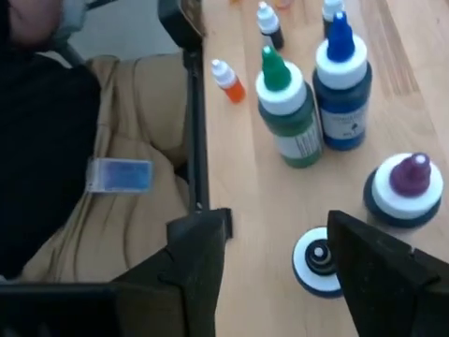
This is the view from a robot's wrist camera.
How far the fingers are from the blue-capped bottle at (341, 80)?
9.7 cm
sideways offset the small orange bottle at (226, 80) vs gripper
3.0 cm left
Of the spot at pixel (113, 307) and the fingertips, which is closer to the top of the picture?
the fingertips
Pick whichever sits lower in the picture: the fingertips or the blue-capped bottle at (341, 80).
the fingertips
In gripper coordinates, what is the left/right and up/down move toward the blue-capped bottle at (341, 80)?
4.1 cm right, then 4.3 cm up
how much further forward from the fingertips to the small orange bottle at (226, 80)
17.7 cm
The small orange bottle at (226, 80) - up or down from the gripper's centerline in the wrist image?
up
